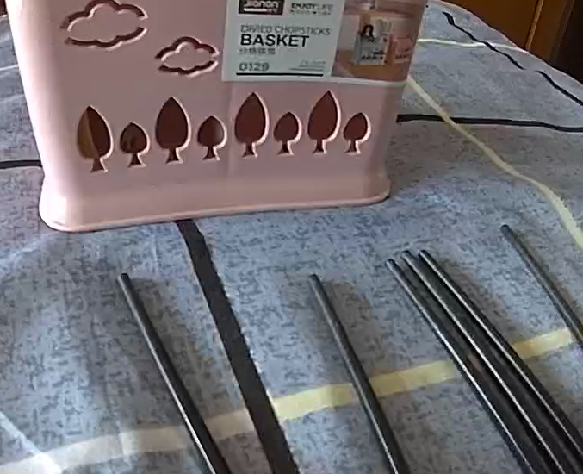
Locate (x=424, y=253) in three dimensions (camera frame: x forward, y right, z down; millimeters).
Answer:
(193, 49, 5)

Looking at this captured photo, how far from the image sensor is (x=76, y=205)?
0.617ft

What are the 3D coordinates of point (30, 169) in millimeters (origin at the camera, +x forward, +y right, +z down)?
(217, -114, -35)

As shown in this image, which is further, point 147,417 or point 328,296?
point 328,296

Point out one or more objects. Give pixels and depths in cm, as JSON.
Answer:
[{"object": "black chopstick", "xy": [198, 430], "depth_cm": 12.9}]

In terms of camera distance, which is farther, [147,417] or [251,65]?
[251,65]

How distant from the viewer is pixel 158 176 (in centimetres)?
19.2

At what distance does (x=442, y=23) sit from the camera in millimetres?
480

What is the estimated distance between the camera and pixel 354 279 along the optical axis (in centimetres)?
18.1

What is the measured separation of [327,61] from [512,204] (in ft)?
0.367

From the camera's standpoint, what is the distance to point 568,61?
110.63 inches

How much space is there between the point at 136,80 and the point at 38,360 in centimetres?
9.4

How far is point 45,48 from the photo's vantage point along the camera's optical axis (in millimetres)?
148

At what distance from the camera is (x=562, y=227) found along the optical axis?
8.92 inches

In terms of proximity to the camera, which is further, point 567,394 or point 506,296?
point 506,296

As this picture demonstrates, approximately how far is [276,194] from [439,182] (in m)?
0.079

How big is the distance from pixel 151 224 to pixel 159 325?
1.92 inches

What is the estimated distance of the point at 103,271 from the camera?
16.9 cm
